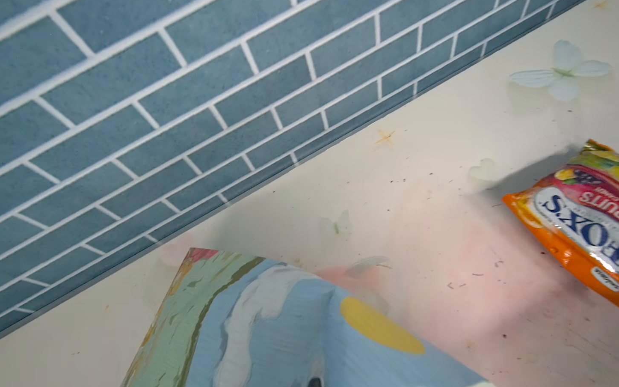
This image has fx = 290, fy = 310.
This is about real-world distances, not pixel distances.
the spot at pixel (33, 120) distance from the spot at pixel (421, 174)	41.6 cm
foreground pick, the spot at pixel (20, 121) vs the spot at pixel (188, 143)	the spot at pixel (20, 121)
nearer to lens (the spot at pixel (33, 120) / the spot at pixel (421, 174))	the spot at pixel (33, 120)
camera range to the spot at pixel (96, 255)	43.5 cm
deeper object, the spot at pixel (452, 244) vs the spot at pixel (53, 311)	the spot at pixel (53, 311)
